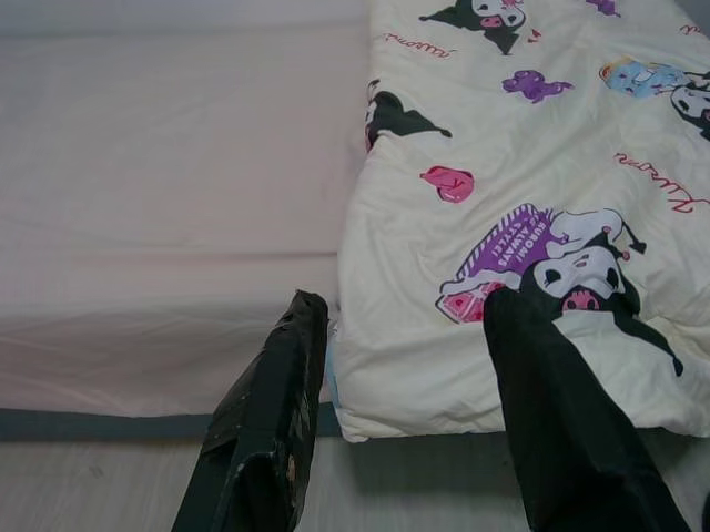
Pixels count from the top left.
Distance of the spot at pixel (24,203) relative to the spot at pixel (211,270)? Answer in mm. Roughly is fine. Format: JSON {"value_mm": 423}
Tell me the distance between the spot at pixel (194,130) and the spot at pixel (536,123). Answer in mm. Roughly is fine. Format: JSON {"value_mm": 602}
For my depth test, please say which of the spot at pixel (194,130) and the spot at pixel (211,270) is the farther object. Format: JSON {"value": "spot at pixel (194,130)"}
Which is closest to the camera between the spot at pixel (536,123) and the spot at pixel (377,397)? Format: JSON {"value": "spot at pixel (377,397)"}
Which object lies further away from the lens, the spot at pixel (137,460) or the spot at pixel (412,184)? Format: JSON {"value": "spot at pixel (137,460)"}
